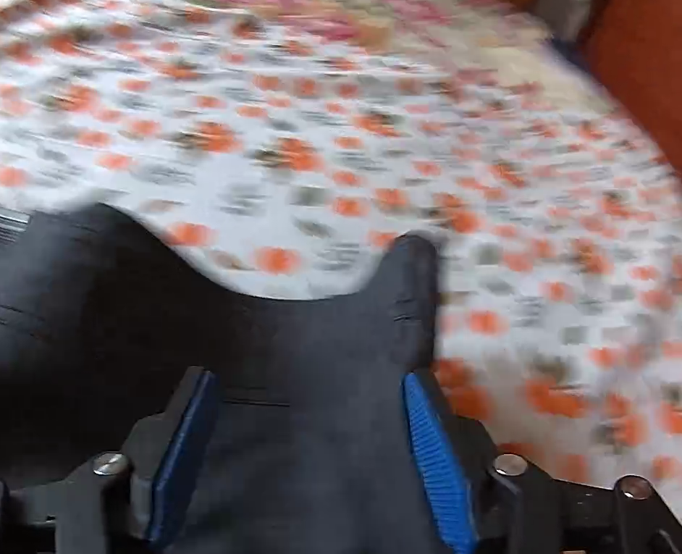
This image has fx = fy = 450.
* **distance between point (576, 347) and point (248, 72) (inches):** 14.6
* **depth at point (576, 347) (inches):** 10.6
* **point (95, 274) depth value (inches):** 5.8
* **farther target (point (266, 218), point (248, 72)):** point (248, 72)
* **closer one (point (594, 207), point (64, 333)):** point (64, 333)
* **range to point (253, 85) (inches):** 15.0
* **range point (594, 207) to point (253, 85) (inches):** 13.9
